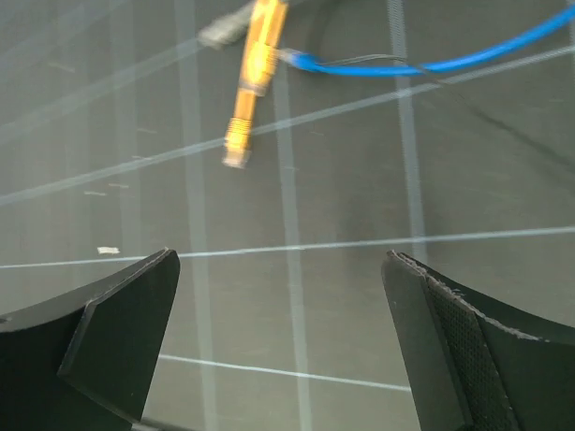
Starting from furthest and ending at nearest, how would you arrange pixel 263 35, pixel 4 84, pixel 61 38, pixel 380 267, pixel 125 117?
pixel 4 84 → pixel 61 38 → pixel 125 117 → pixel 263 35 → pixel 380 267

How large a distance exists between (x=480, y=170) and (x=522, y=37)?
0.079 m

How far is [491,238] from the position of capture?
236 millimetres

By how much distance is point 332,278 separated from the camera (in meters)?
0.291

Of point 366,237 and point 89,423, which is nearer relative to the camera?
point 89,423

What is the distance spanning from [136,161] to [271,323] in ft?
0.782

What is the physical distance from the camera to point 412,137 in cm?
26.2

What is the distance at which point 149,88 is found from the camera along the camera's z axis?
1.319 feet

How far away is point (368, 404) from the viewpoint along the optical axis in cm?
27.5

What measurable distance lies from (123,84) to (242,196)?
221 mm

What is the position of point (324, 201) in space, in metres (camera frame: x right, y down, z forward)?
(0.030, -0.011, 0.296)

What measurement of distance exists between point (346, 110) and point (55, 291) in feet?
1.489

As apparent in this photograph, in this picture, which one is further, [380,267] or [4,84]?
[4,84]

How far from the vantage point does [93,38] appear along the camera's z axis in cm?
45.6

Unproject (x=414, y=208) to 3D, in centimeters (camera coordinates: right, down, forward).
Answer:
(9.0, -0.5, 26.1)

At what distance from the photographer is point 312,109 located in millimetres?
302

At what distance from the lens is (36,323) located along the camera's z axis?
2.91 inches

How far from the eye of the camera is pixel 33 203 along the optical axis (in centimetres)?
52.4

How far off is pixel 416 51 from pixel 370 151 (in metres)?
0.077

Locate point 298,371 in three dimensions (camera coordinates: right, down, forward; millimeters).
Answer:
(9, 131, 305)

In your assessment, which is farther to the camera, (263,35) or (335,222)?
(263,35)

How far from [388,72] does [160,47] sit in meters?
0.262

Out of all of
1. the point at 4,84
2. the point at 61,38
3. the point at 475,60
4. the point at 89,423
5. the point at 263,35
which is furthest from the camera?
the point at 4,84
